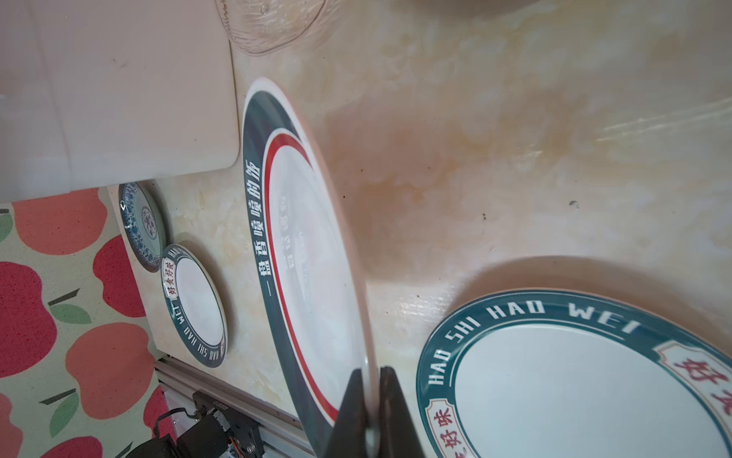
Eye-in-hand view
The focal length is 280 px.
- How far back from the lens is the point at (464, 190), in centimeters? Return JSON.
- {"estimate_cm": 17.4}
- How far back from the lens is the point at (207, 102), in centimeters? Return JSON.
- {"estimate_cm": 24.4}
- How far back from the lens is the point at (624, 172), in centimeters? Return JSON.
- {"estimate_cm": 12.9}
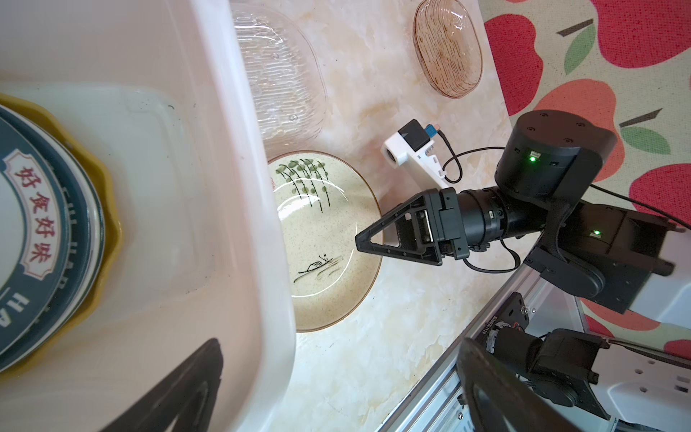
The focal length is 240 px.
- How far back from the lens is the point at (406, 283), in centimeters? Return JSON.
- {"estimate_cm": 35.2}
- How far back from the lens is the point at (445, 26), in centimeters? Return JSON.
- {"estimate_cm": 40.4}
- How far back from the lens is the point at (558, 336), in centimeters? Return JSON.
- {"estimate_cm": 34.3}
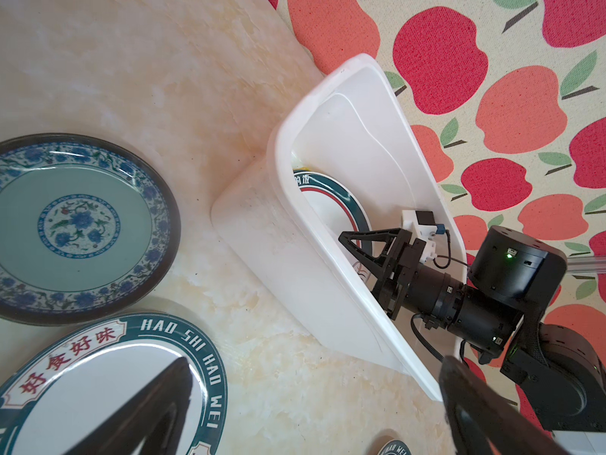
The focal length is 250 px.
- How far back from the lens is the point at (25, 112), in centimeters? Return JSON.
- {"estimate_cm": 22.9}
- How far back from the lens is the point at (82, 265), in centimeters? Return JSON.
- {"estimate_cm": 23.5}
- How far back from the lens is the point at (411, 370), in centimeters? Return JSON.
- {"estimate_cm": 24.2}
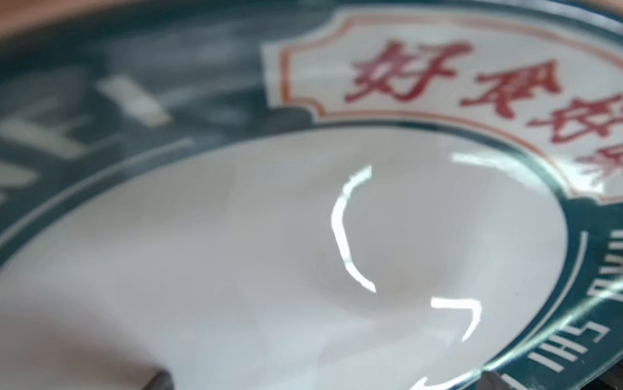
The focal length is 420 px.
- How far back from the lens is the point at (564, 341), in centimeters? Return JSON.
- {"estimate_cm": 12.5}
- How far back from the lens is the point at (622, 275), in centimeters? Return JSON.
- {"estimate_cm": 10.6}
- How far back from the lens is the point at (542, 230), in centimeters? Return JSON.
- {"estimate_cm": 9.4}
